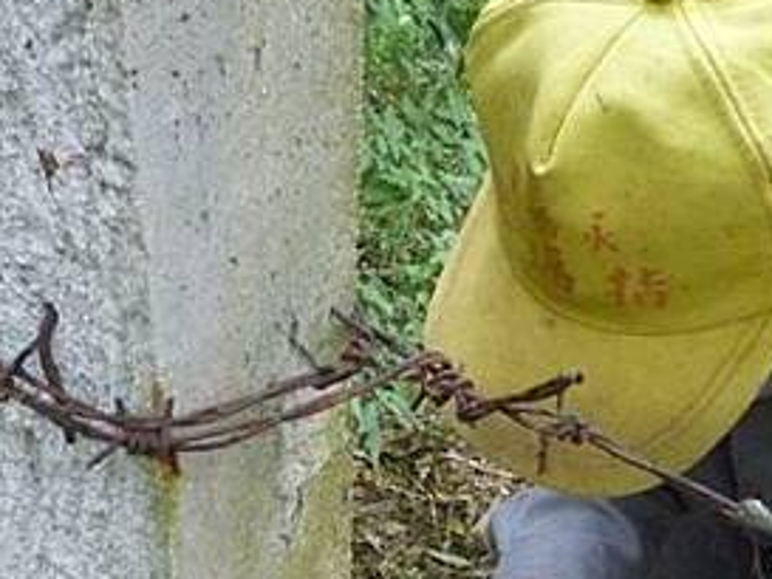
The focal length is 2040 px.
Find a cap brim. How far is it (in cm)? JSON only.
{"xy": [612, 368], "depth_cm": 77.3}
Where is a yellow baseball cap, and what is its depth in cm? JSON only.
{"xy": [691, 136], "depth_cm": 70.3}
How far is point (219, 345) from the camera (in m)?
0.666
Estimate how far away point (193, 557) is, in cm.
69.3
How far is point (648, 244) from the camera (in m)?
0.727
